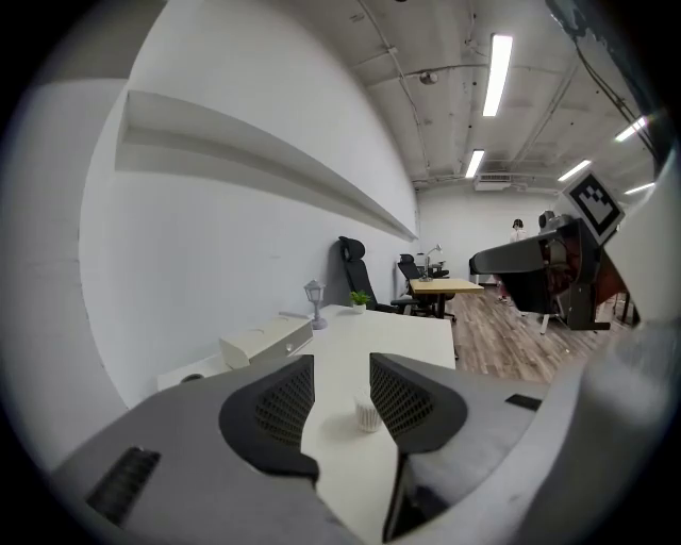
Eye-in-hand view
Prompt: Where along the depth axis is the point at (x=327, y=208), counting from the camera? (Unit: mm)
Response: 1002 mm

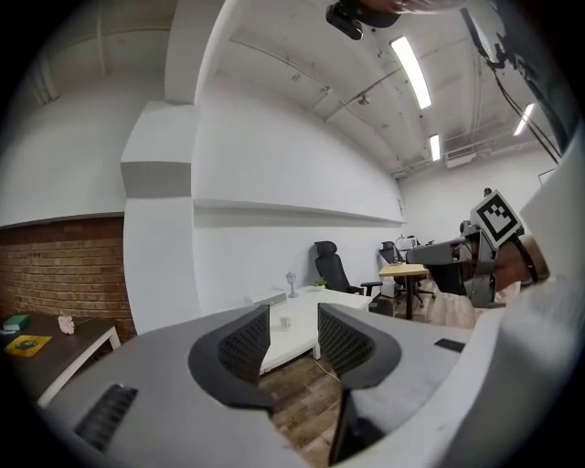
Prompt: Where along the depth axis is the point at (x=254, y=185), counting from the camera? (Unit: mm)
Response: 997 mm

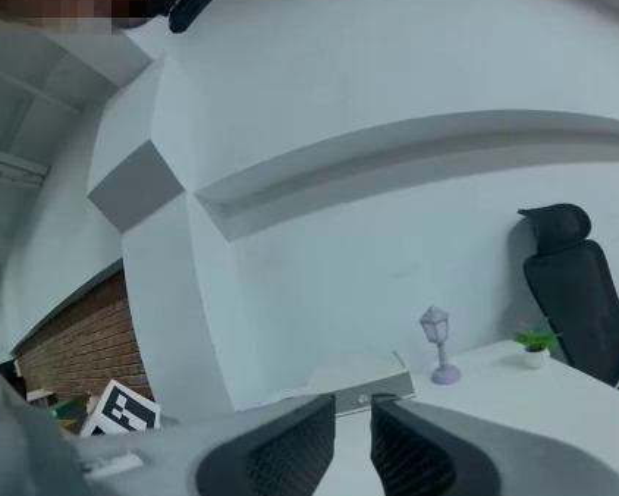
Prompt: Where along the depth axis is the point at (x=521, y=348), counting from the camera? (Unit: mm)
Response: 389 mm

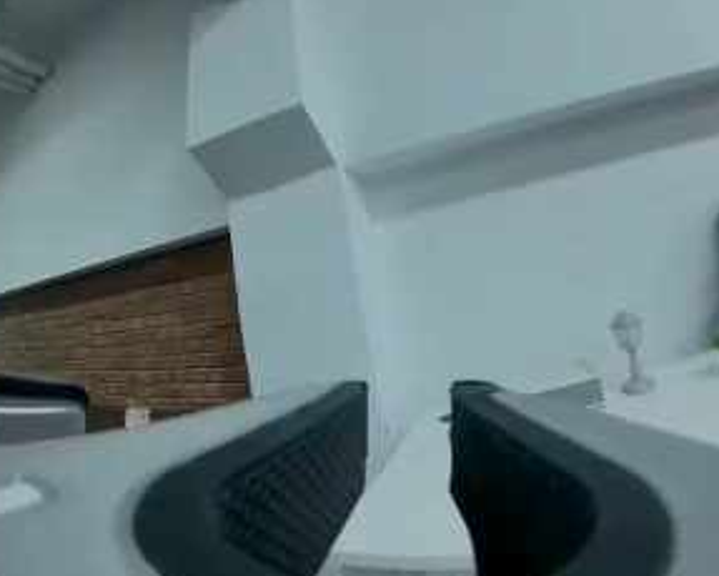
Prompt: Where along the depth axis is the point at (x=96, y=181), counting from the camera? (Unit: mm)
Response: 1618 mm

